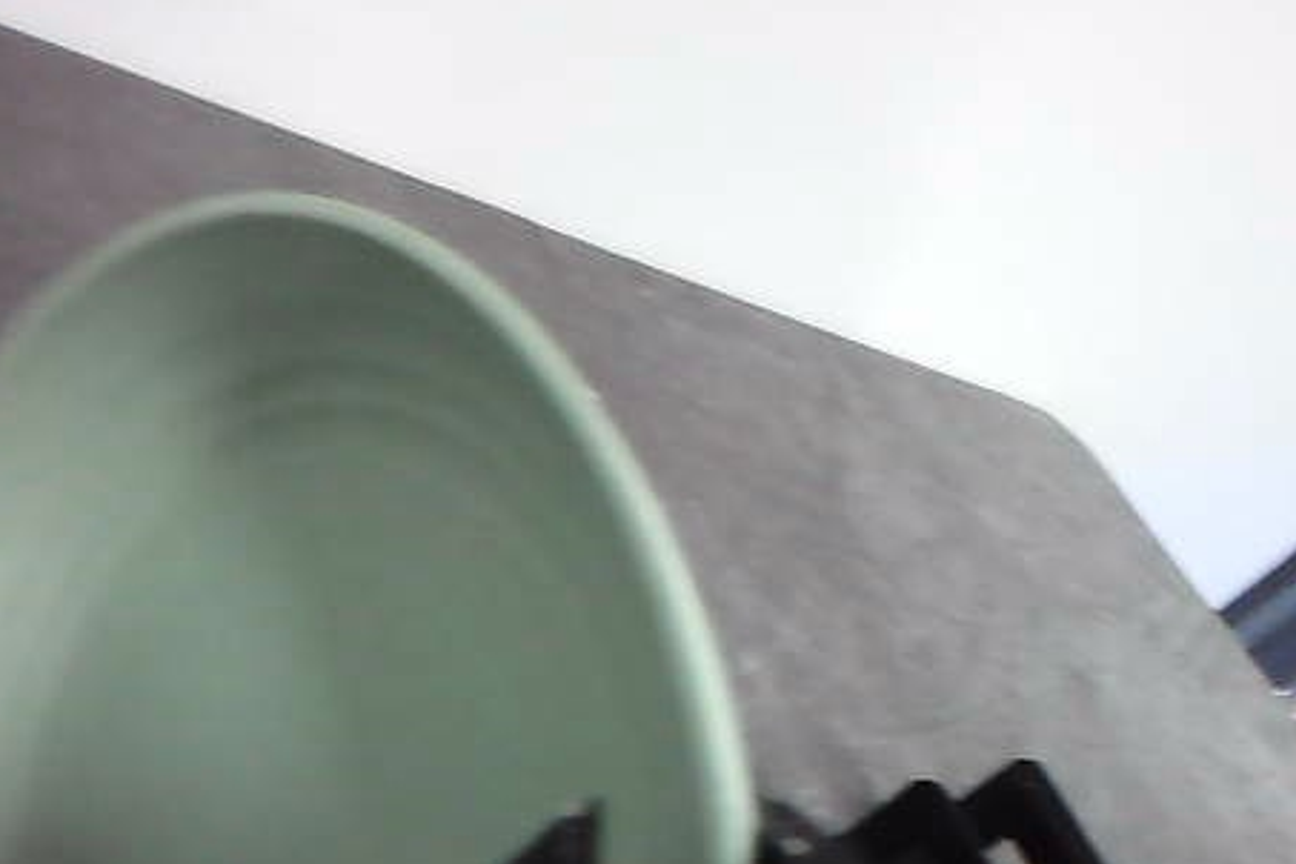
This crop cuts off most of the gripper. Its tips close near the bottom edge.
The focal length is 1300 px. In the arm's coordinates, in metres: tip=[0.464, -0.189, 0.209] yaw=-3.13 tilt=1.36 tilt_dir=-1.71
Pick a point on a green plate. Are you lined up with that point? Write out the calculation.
Green plate: pixel (278, 590)
Where the gripper would land, going straight down: (679, 848)
Offset right in the picture ≈ -0.040 m
Offset up in the picture ≈ 0.075 m
Picture right, in the arm's axes = (cos(yaw), sin(yaw)) = (cos(-3.13), sin(-3.13)) = (-1.000, -0.012)
Picture up, in the arm's axes = (-sin(yaw), cos(yaw)) = (0.012, -1.000)
Move = offset right × picture right + offset up × picture up = -0.040 × (-1.000, -0.012) + 0.075 × (0.012, -1.000) = (0.041, -0.075) m
New position = tip + move = (0.464, -0.189) + (0.041, -0.075) = (0.505, -0.264) m
Distance to move = √(0.041² + (-0.075)²) = 0.085 m
Lined up (within 0.02 m)? 0.085 ≥ 0.02, so no
